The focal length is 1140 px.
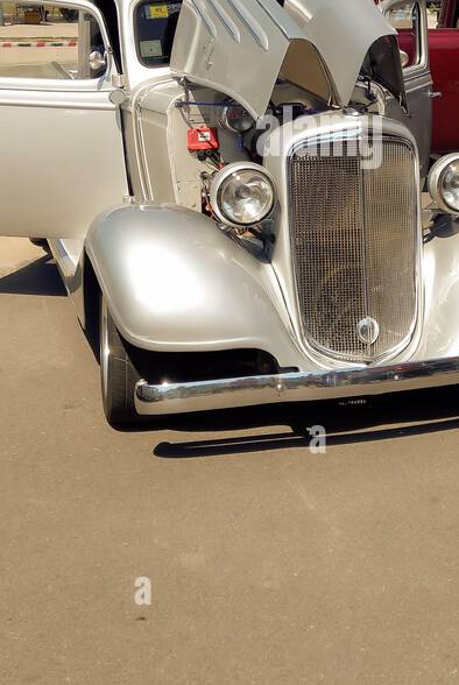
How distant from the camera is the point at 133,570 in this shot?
369cm

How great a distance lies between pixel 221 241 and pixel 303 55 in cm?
96

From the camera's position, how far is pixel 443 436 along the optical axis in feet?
14.9

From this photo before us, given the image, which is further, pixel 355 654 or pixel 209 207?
pixel 209 207

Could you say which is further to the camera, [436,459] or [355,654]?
[436,459]

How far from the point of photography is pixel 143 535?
389 centimetres

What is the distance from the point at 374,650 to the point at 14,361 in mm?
2876

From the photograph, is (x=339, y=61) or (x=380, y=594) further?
(x=339, y=61)

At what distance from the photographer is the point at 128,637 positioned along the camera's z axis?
3.36 meters

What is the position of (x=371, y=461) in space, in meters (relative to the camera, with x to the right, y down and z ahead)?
(0.54, 0.45, 4.37)

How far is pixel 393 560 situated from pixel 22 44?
6.62 meters

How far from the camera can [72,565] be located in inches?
147

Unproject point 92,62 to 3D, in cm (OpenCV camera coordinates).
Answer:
(-77, -157, 633)

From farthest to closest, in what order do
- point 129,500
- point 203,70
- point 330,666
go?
point 203,70
point 129,500
point 330,666

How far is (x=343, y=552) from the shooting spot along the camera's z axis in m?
3.74

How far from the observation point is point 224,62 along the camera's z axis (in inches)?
192

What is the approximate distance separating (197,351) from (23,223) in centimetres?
214

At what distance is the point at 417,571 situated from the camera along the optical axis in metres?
3.61

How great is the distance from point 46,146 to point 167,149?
0.85 m

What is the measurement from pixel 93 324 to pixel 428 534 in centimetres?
193

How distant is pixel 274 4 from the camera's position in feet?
15.4

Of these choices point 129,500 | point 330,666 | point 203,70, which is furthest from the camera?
point 203,70

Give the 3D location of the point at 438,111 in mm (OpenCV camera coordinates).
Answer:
(1548, -1707, 8228)
